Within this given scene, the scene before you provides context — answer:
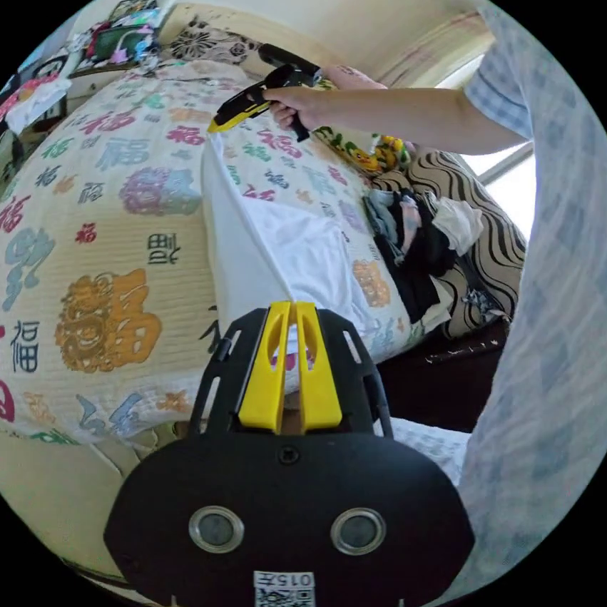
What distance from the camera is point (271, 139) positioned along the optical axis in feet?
2.203

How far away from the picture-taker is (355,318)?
0.533 meters

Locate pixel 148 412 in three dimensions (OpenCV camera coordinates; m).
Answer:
(-0.251, 0.180, 0.237)

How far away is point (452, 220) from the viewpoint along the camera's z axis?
700mm

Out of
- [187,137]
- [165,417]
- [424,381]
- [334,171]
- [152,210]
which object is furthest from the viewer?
[334,171]

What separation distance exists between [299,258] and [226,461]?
0.475 metres

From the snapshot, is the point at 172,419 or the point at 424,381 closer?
the point at 172,419

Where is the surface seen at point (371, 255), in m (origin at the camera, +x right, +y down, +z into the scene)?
(0.260, -0.179, 0.723)

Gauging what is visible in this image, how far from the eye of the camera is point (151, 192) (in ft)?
1.079

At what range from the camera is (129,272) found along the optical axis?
0.272m

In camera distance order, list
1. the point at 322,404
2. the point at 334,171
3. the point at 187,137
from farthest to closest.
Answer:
the point at 334,171
the point at 187,137
the point at 322,404

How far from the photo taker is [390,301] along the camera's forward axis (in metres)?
0.689

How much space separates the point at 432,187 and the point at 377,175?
0.404 metres

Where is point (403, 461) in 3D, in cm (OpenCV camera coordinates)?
(3.0, 4.6, 4.4)

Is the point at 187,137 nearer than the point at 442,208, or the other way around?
the point at 187,137

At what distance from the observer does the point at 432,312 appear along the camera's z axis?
31.17 inches

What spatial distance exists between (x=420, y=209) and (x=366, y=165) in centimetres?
54.5

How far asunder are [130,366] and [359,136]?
4.449 feet

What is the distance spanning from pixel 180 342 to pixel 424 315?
864 millimetres

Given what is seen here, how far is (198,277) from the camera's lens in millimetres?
346

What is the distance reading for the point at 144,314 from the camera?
27.0 cm

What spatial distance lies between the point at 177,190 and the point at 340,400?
0.525 meters

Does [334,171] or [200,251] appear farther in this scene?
[334,171]
